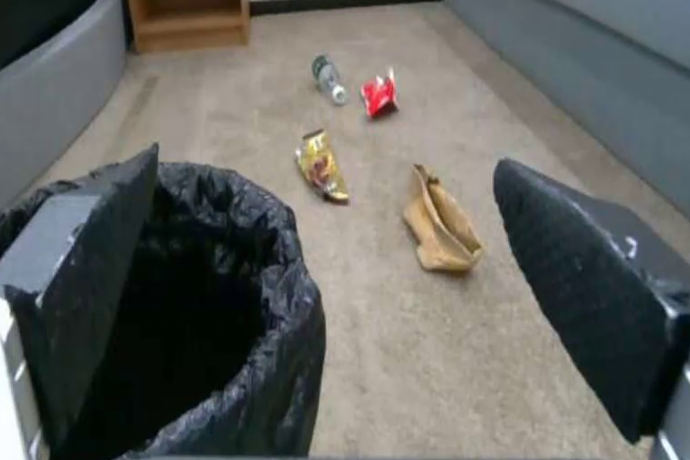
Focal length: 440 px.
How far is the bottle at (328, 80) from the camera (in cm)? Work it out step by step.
Physical span ≈ 13.9 cm
Edges: (318, 56), (339, 104)
Apparent span = √((339 − 318)² + (104 − 56)²) = 52 px
Depth = focal length × physical span ÷ apparent span = 440 × 13.9 ÷ 52 = 117.6 cm
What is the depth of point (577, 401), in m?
0.520
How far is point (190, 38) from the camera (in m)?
1.581
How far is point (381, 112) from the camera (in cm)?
113.2
